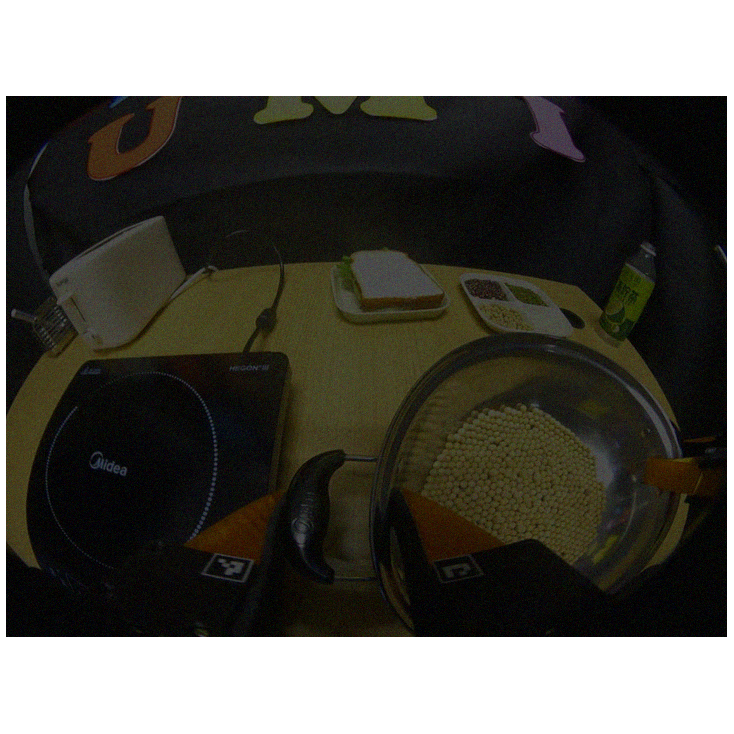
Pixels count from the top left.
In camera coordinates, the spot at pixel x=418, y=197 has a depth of 419 millimetres.
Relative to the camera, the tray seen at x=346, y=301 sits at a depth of 340 millimetres.
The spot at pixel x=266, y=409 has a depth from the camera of 174 millimetres.
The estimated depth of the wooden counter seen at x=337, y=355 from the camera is 279 millimetres.
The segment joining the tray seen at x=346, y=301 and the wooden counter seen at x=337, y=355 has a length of 101 millimetres.
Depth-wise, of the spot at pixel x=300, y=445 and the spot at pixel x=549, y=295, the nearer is the spot at pixel x=300, y=445.
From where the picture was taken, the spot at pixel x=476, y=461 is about 179 millimetres away.
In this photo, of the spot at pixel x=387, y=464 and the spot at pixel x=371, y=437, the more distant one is the spot at pixel x=371, y=437.
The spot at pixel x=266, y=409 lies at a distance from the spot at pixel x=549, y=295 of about 475 millimetres.
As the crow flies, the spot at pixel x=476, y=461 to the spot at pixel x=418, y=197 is 499 millimetres.
